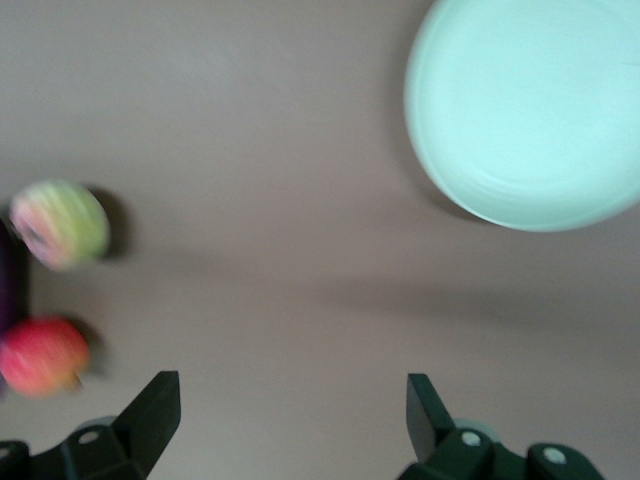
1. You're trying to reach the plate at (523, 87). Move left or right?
right
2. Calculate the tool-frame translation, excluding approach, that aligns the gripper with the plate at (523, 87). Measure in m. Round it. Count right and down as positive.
[0.18, -0.17]
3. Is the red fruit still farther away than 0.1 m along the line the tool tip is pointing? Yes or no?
Yes
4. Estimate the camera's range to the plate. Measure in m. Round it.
0.33
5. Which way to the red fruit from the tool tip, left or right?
left
